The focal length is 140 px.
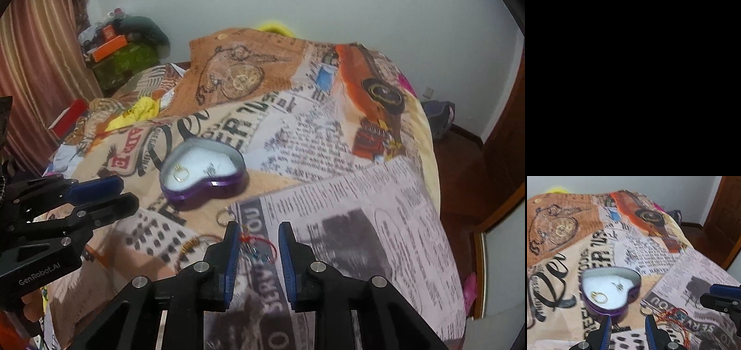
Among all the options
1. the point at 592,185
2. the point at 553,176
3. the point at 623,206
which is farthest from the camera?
the point at 592,185

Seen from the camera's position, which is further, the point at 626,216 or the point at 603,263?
the point at 626,216

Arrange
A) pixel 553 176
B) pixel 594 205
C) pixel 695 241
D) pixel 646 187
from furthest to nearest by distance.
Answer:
pixel 695 241
pixel 646 187
pixel 553 176
pixel 594 205

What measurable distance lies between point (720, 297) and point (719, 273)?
22.4 centimetres

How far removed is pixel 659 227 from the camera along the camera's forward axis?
0.647 meters

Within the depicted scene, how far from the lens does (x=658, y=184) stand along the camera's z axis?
1439 millimetres

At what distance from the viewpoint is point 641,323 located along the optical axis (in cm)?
18.8

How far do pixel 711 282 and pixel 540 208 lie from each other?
25.44 inches

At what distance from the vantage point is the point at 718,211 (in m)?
1.690

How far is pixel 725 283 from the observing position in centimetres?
29.3

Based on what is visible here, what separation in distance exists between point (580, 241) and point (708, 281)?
1.121 ft

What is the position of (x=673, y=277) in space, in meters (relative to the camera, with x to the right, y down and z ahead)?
(0.083, 0.029, 0.285)

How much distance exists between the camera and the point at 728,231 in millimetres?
1584

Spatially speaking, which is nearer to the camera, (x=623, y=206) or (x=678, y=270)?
(x=678, y=270)

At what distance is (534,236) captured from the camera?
42.0 cm

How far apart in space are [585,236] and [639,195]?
0.481 meters

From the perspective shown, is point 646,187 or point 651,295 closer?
point 651,295

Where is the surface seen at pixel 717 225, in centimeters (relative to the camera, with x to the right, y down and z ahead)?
(124.1, -60.2, 175.7)

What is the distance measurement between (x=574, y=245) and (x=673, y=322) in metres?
0.293

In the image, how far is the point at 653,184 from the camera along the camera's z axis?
1.414m

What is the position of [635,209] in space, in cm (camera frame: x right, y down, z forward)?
(0.7, -28.3, 69.2)

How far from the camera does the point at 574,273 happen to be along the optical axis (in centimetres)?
25.5

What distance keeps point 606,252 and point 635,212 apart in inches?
17.64
